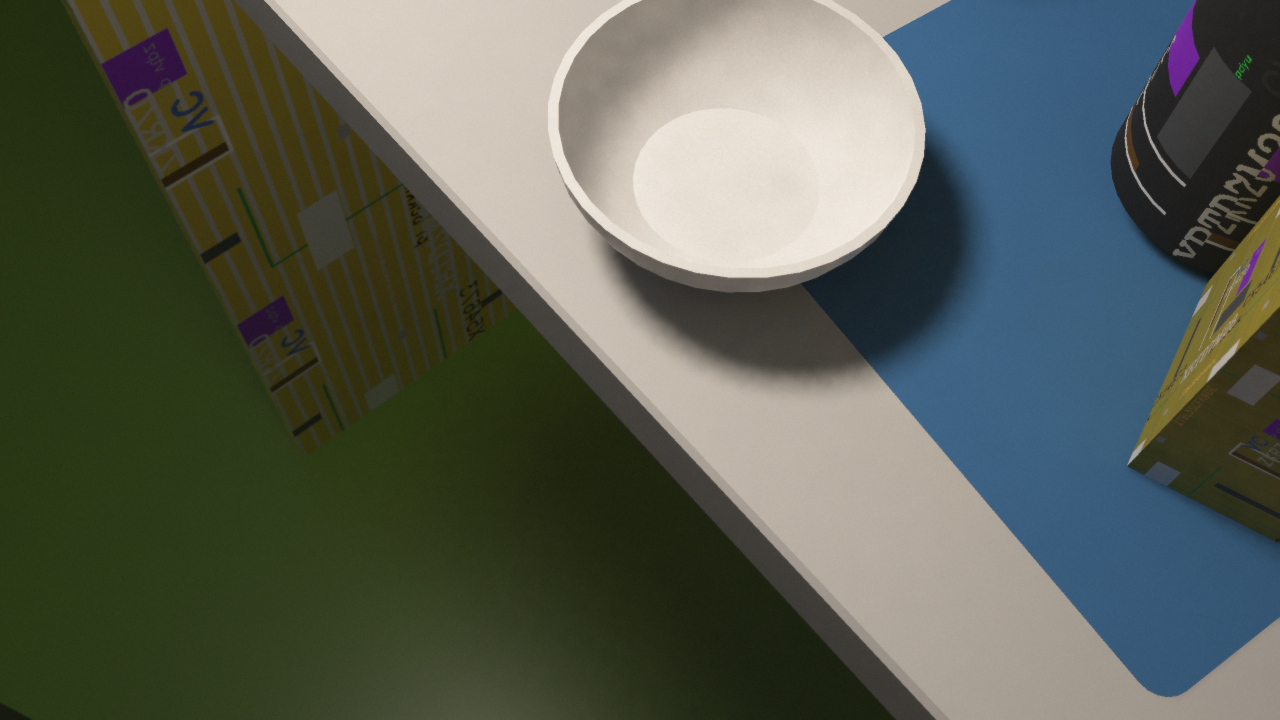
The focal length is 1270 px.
### is the surface at <279, 481> more distant from the lens than the bowl at <735, 137>
Reply YES or NO.
YES

### What's the distance from my viewpoint to the surface at <1065, 524> in cm? A rough figure will do.
35 centimetres

### Give me the direct distance from the bowl at <735, 137> to the surface at <716, 646>. Use cm. A rough figure will do.
92 centimetres

### Is the surface at <1136, 67> more remote from the camera than the surface at <1174, 93>? Reply YES or NO.
YES

### camera to the surface at <842, 321> longer than camera to the surface at <716, 646>? Reply YES or NO.
NO

### Q: distance between the surface at <1065, 524> and the surface at <1136, 67> in cm? A rough figure will do.
17 centimetres

### What is the distance between the camera and the surface at <825, 229> in cm? A rough figure will do.
38 centimetres

